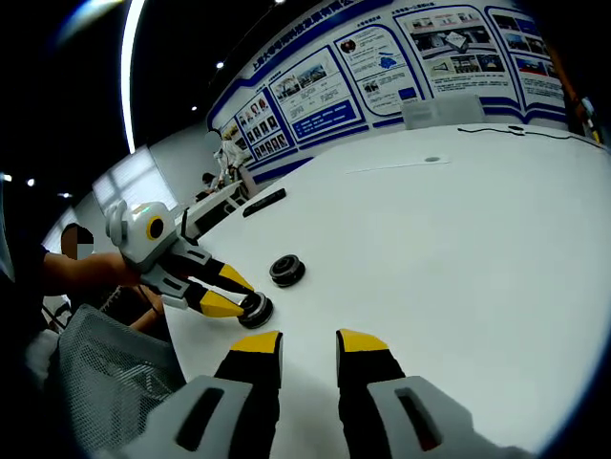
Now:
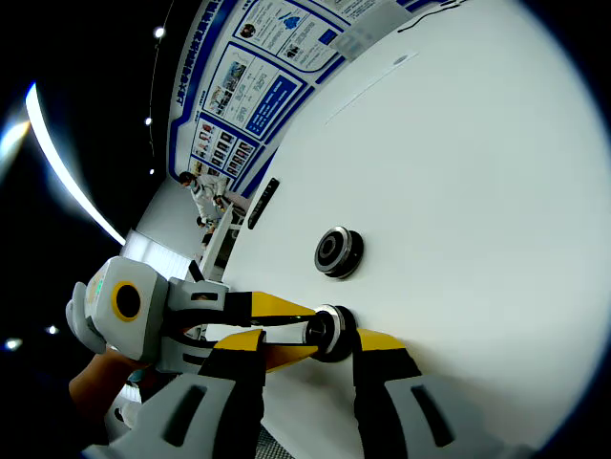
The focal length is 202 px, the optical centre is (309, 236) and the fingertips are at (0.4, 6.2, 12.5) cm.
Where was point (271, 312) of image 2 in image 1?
[229, 276]
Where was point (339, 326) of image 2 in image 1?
[260, 307]
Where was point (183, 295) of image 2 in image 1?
[183, 248]
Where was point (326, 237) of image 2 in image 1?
[285, 257]
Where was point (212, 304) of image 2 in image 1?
[199, 259]
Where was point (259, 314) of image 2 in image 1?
[222, 274]
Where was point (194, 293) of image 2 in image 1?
[191, 250]
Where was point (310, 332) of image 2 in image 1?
[245, 302]
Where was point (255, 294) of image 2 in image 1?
[226, 265]
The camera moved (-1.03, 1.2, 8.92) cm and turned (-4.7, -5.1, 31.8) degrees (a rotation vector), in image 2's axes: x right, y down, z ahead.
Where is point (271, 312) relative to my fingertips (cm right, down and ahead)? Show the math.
Match in image 1: (229, 276)
Lens distortion: too large to triangulate
Depth by eye: about 13.4 cm
Right of the camera: about -2.7 cm
Down from the camera: about 5.3 cm
From the fingertips = (right, down, depth) - fingertips = (-2.7, 5.3, 13.4) - (0.4, 6.2, 12.5) = (-3.1, -0.9, 0.9) cm
Would closing now pinch that exact spot? maybe
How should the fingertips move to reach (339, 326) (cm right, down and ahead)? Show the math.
Match in image 1: (260, 307)
Lens distortion: too large to triangulate
Depth by eye: about 12.2 cm
Right of the camera: about 2.0 cm
Down from the camera: about 5.9 cm
From the fingertips = (right, down, depth) - fingertips = (2.0, 5.9, 12.2) - (0.4, 6.2, 12.5) = (1.6, -0.3, -0.3) cm
Would closing now pinch that exact spot? yes
